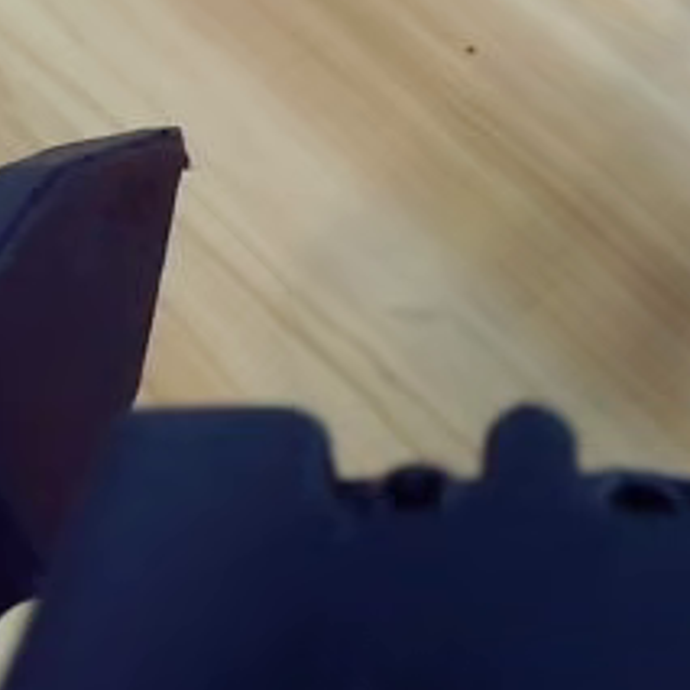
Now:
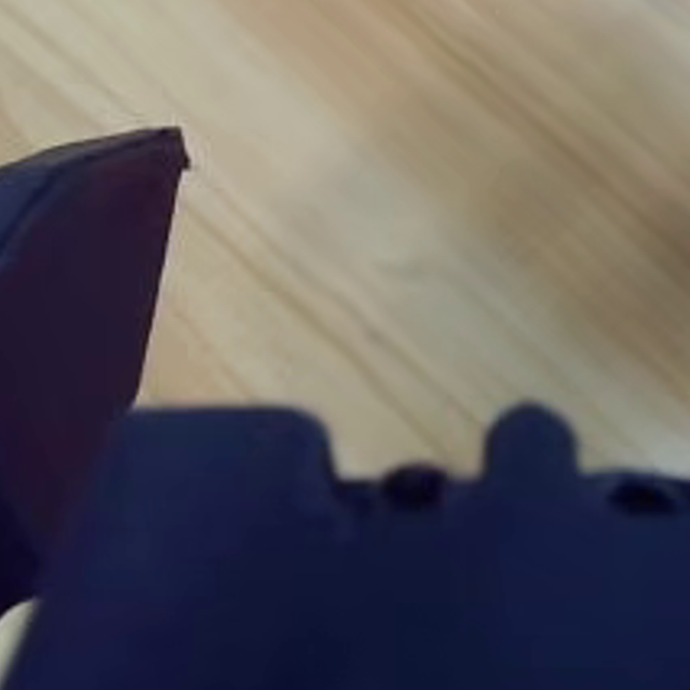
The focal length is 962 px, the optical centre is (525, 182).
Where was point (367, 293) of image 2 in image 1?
[382, 335]
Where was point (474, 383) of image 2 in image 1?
[480, 420]
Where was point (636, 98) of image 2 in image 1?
[630, 159]
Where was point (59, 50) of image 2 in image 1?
[103, 113]
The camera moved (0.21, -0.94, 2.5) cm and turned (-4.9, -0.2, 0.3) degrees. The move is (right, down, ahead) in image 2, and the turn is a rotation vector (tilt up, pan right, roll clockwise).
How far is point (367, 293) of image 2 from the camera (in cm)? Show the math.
Same point in image 1: (382, 335)
Lens distortion: small
Corrected for the turn = (382, 335) rotated by (4.9, 0.2, -0.3) degrees = (387, 252)
Parallax in y = 252 - 293 = -41 px
Pixels from centre = 252 - 182 = 70 px
Depth = (focal length * move down - pixels from centre * move ahead) / parallax = (962 * (-0.94) - 70 * 2.5) / (-41) = (-904.28 - 175) / (-41) = -1079.28 / (-41) = 26.3 cm
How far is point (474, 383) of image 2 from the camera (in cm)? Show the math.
Same point in image 1: (480, 420)
Lens distortion: small
Corrected for the turn = (480, 420) rotated by (4.9, 0.2, -0.3) degrees = (485, 334)
Parallax in y = 334 - 383 = -49 px
Pixels from centre = 334 - 182 = 152 px
Depth = (focal length * move down - pixels from centre * move ahead) / parallax = (962 * (-0.94) - 152 * 2.5) / (-49) = (-904.28 - 380) / (-49) = -1284.28 / (-49) = 26.2 cm
